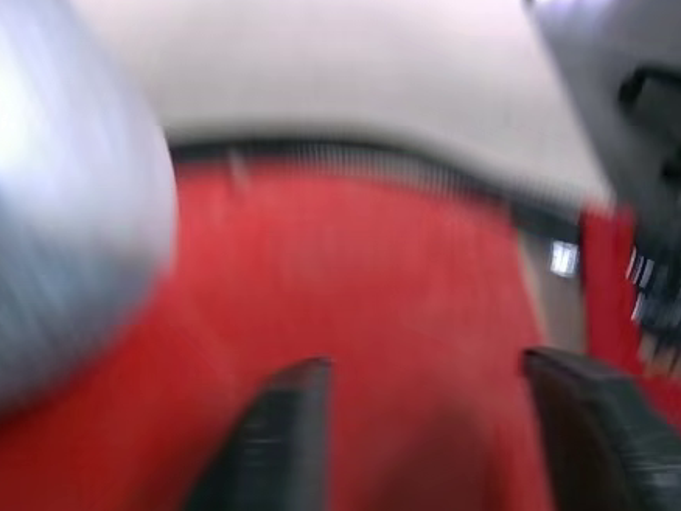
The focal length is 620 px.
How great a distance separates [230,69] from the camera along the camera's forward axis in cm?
21.8

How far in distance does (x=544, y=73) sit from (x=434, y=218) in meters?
0.11

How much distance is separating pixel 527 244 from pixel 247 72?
11.9 centimetres

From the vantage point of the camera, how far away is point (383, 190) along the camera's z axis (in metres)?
0.16

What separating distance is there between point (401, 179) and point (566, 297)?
5.2cm

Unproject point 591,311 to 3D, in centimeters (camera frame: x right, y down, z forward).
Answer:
(5.3, 1.2, 12.6)

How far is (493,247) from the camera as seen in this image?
14.8 centimetres

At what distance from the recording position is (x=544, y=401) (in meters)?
0.10

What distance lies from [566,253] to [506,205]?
2.1cm

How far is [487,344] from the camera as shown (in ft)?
0.43

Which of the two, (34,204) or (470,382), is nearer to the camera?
(34,204)

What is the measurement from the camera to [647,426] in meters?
0.07

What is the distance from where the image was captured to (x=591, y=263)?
135 mm

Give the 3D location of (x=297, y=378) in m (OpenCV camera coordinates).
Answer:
(-0.007, 0.020, 0.098)

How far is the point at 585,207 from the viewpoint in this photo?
149 mm

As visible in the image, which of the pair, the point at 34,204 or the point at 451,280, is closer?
the point at 34,204

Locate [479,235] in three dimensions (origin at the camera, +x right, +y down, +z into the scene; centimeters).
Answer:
(3.4, -0.5, 15.1)

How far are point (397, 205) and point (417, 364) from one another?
46 mm

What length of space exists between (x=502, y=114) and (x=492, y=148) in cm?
2.2

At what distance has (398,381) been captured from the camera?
0.12m
